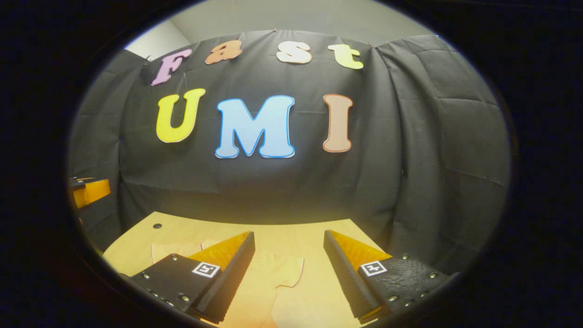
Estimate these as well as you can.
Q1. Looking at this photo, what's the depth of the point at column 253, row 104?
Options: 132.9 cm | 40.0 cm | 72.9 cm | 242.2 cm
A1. 72.9 cm

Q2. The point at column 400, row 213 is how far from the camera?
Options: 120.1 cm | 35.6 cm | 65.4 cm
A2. 65.4 cm

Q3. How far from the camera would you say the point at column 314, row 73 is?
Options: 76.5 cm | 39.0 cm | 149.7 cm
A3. 76.5 cm

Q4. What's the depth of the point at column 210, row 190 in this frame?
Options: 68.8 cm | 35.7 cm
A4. 68.8 cm

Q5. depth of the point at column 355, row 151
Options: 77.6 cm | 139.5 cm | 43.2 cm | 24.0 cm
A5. 77.6 cm

